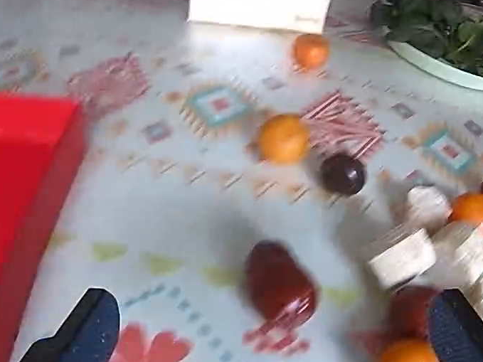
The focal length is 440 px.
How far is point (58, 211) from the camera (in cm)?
22.1
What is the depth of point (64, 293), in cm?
19.0
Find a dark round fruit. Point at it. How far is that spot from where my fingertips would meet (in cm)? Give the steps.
Where the fingertips would meet: at (273, 286), depth ≈ 13.1 cm
Dark round fruit: at (341, 173), depth ≈ 25.9 cm
Ahead = object depth − fingertip depth = 25.9 − 13.1 = 12.8 cm
Right of the fingertips ≈ 4.0 cm
Down from the fingertips ≈ -3.5 cm
Total distance = √(ahead² + right² + down²) = √(12.8² + 4.0² + (-3.5)²) = 13.9 cm
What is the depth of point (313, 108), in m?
0.339
